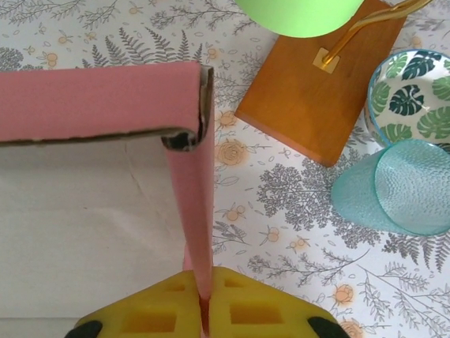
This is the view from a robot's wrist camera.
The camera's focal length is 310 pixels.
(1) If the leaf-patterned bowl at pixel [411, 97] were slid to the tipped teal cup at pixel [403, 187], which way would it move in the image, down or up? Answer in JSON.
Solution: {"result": "down"}
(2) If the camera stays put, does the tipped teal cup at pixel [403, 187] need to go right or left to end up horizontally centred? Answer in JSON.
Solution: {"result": "left"}
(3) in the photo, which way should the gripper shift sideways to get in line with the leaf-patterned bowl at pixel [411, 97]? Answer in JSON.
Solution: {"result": "right"}
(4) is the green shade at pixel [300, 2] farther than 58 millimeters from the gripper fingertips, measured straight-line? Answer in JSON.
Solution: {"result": true}
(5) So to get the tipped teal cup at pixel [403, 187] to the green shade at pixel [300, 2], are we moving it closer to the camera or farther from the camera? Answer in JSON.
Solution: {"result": "closer"}
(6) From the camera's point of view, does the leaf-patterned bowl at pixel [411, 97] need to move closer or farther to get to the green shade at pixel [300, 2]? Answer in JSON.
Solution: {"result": "closer"}
